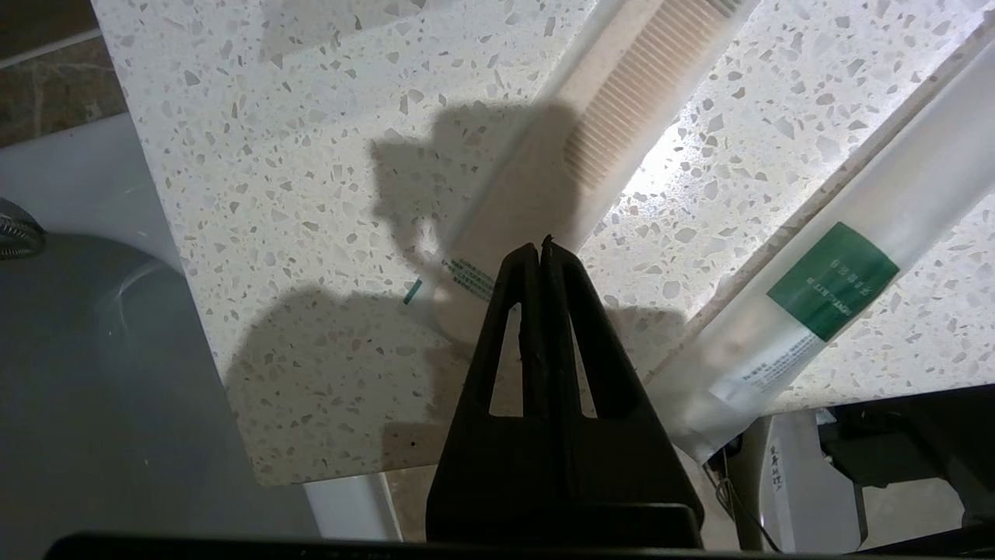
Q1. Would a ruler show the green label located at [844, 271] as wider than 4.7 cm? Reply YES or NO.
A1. NO

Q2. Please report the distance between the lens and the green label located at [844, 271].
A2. About 13.8 cm.

